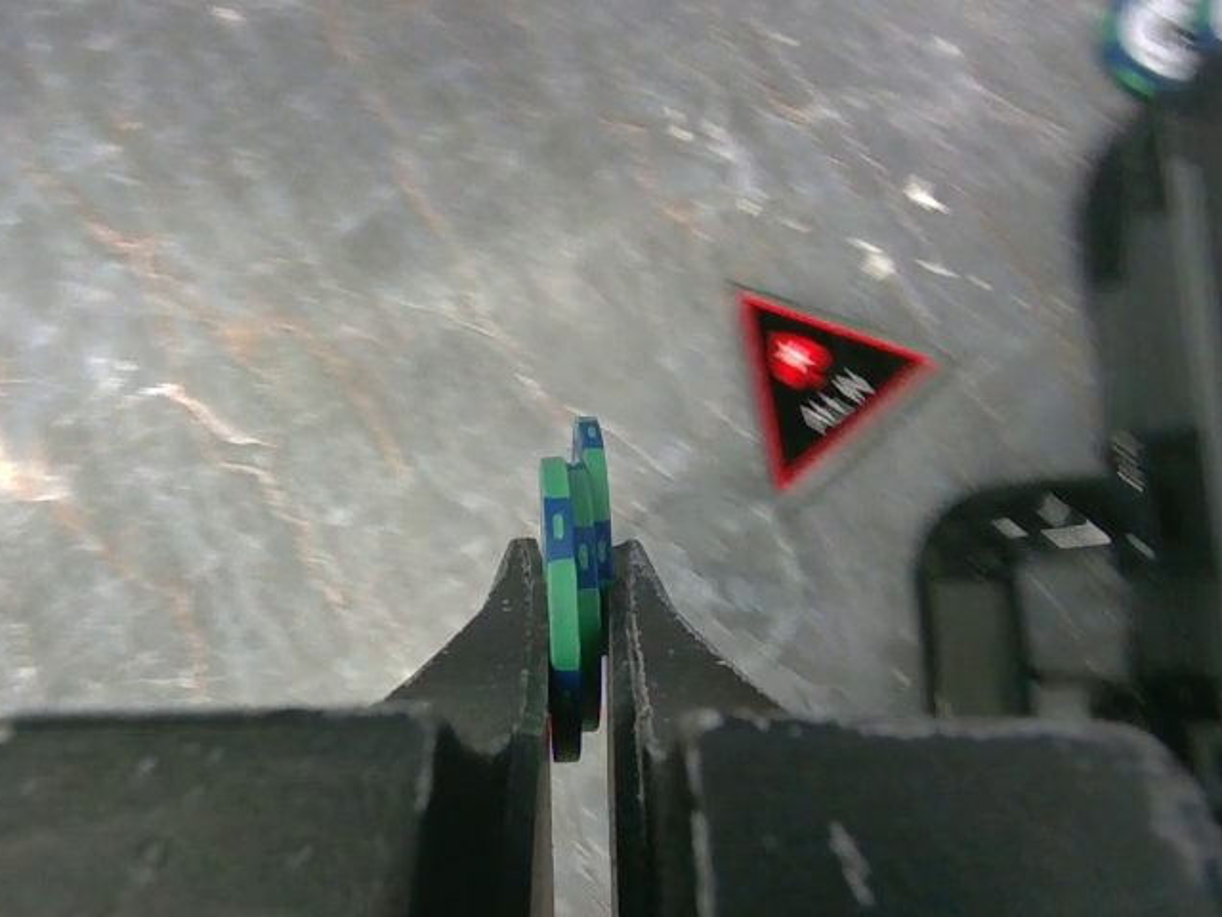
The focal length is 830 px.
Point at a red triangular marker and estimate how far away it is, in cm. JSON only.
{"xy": [831, 373], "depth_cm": 24.0}
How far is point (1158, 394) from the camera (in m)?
0.21
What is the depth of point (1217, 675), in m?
0.19
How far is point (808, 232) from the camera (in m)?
0.25
